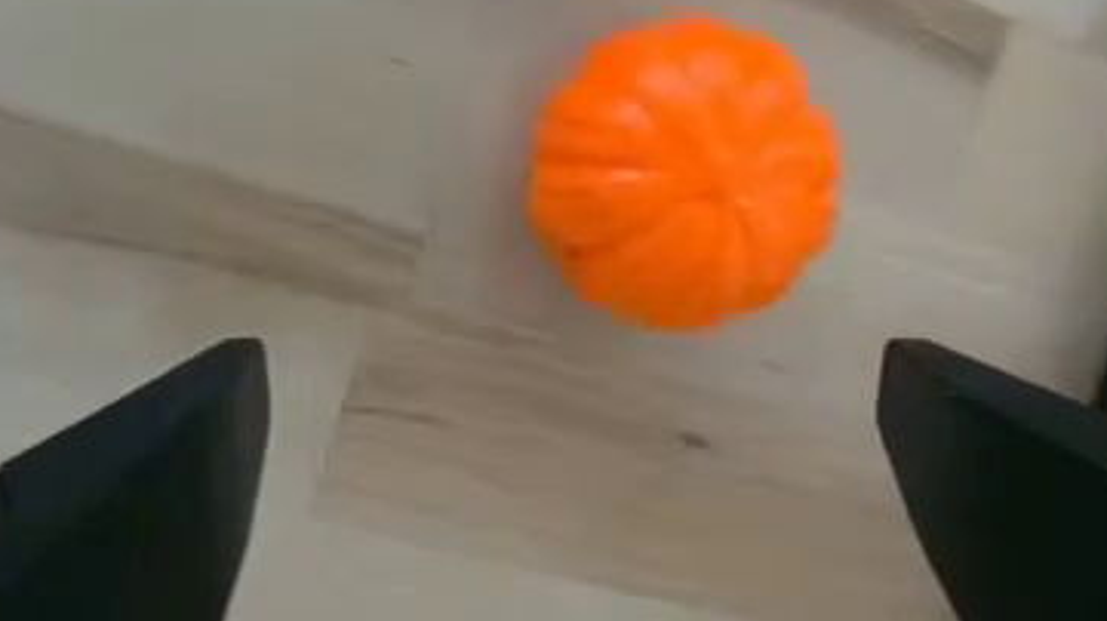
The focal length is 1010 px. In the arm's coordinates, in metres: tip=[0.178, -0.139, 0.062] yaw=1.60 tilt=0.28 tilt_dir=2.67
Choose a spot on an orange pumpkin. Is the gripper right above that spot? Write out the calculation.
Orange pumpkin: pixel (687, 149)
Going straight down, the gripper lands at: (509, 263)
Gap right in the picture ≈ 0.023 m
Gap up in the picture ≈ 0.022 m
Picture right, in the arm's axes = (cos(yaw), sin(yaw)) = (cos(1.60), sin(1.60)) = (-0.029, 1.000)
Picture up, in the arm's axes = (-sin(yaw), cos(yaw)) = (-1.000, -0.029)
Move = gap right · picture right + gap up · picture up = 0.023 · (-0.029, 1.000) + 0.022 · (-1.000, -0.029) = (-0.023, 0.022) m
New position = tip + move = (0.178, -0.139) + (-0.023, 0.022) = (0.155, -0.117) m
Distance to move = √((-0.023)² + 0.022²) = 0.032 m
Lined up (within 0.02 m)? 0.032 ≥ 0.02, so no
